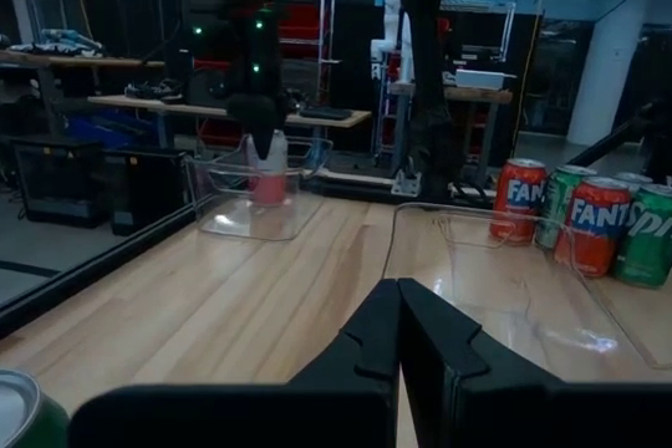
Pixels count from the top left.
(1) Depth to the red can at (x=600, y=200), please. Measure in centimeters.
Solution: approx. 49.1 centimeters
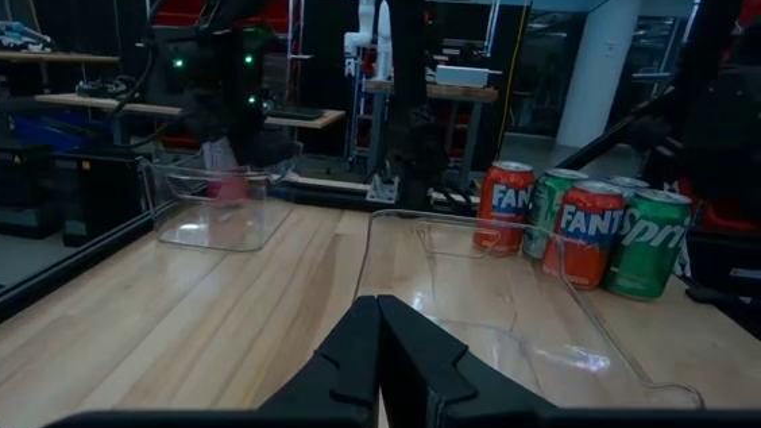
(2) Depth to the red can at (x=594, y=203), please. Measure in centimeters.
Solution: approx. 48.9 centimeters
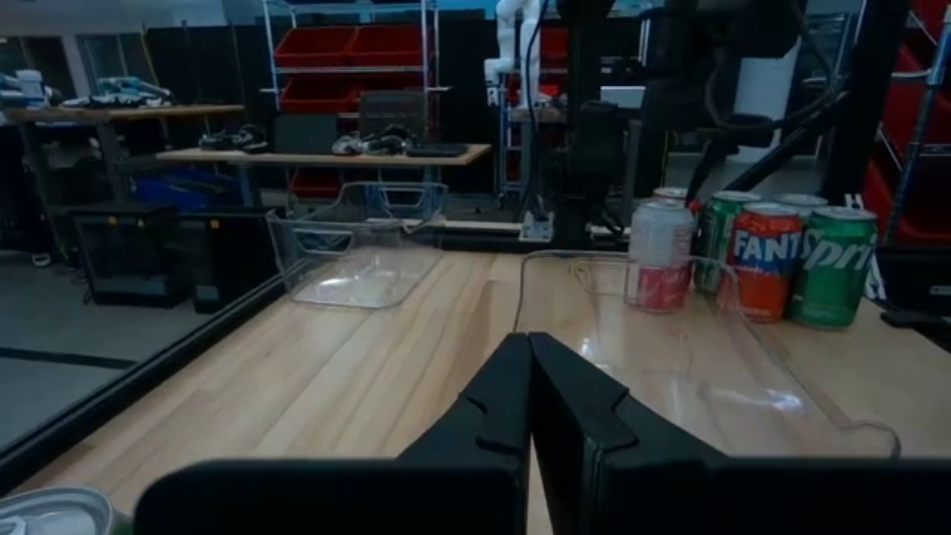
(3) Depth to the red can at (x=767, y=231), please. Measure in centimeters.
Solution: approx. 49.2 centimeters
